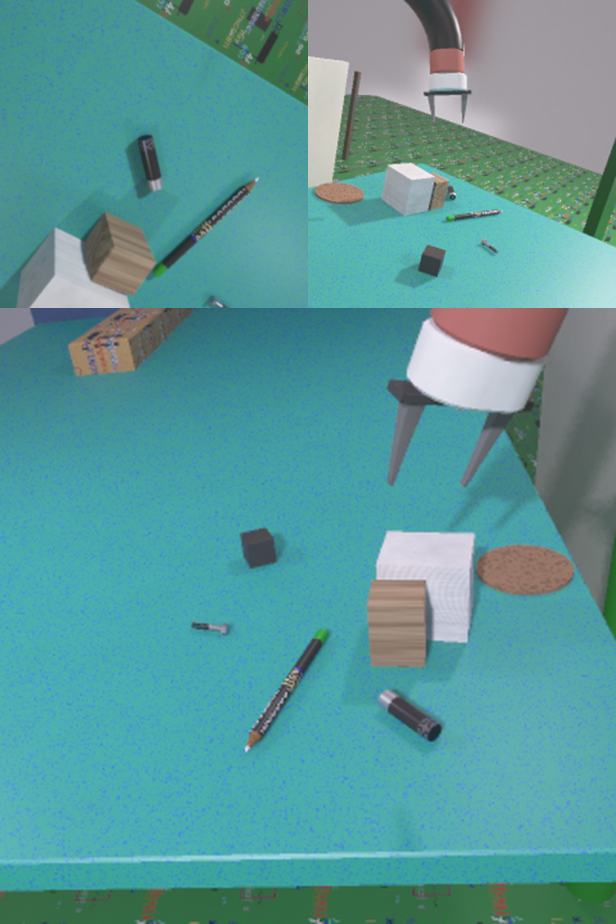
(1) Is the point at (4, 36) more in the foreground than the pen at pixel (204, 228)?
a: Yes b: No
Solution: a
(2) Estimate how far from the lens the battery at pixel (149, 162) is.
a: 152 mm b: 77 mm c: 299 mm
Solution: c
(3) Please compute the straight-line distance between the battery at pixel (149, 162) and the point at (71, 16).
a: 25 mm b: 43 mm c: 130 mm d: 75 mm
Solution: c
(4) Report the depth difference of the bolt at pixel (219, 303) with respect to the block at pixel (118, 255).
a: 76 mm b: 188 mm c: 120 mm d: 296 mm
Solution: c
